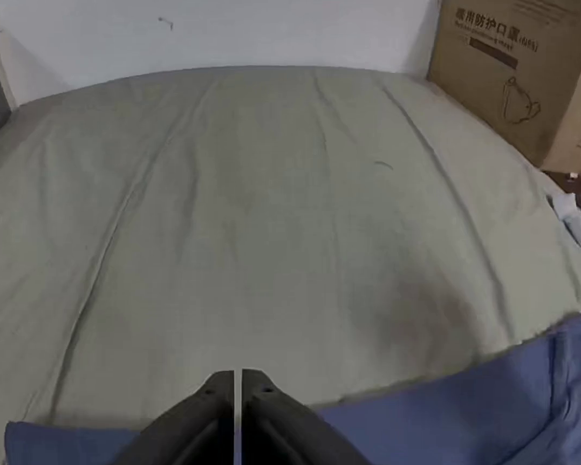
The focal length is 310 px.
**Question:** How far is the spot at (229, 172) from me, looking through this camera?
**Answer:** Around 431 millimeters.

**Question:** How far is the spot at (115, 101) from me, looking through this camera?
**Answer:** Around 642 millimeters.

**Question:** Tell me how far into the scene the spot at (94, 344) sits, measured from the camera.
**Answer:** Around 226 millimeters.

